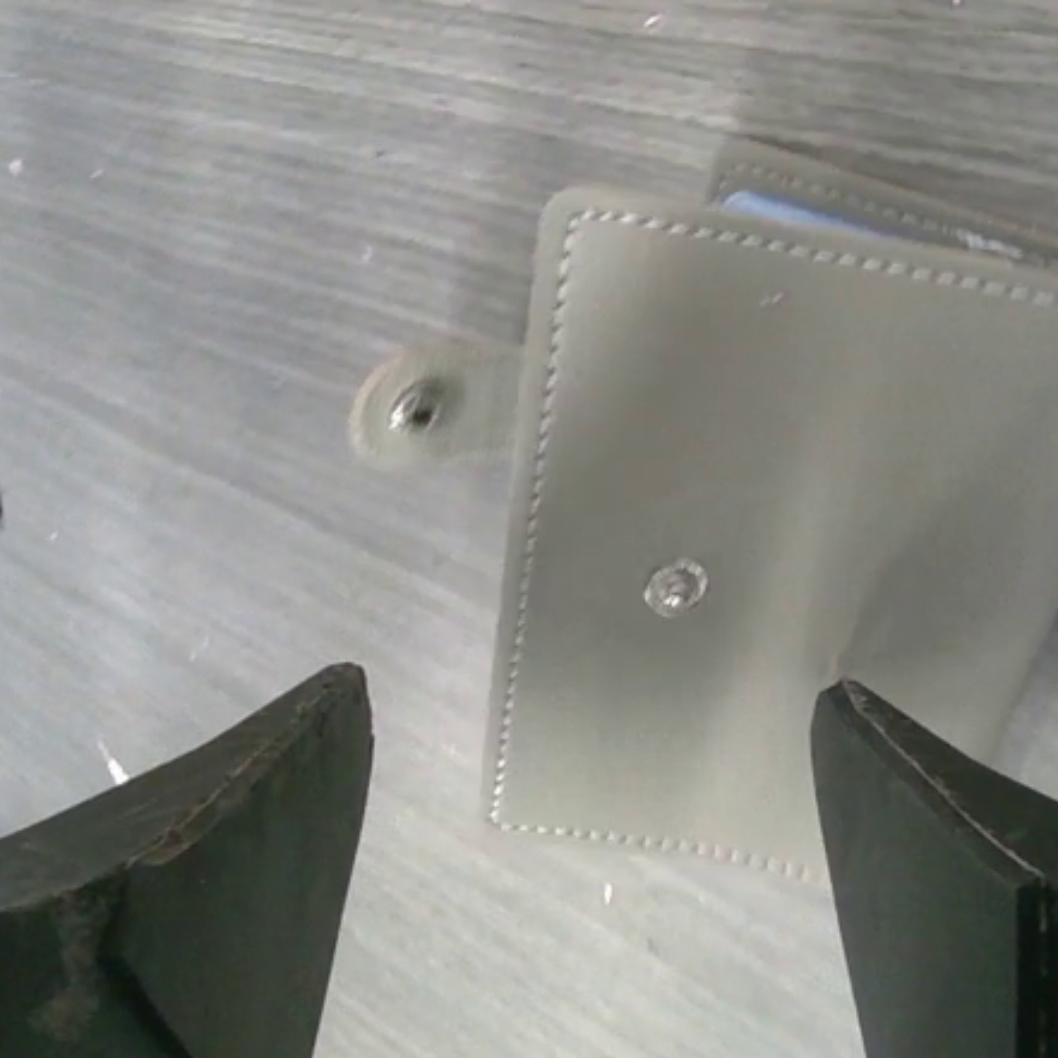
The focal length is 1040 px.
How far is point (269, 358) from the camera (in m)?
0.24
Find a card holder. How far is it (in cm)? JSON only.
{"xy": [812, 406], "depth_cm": 13.3}
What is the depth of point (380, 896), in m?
0.28
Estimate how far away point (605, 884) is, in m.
0.23
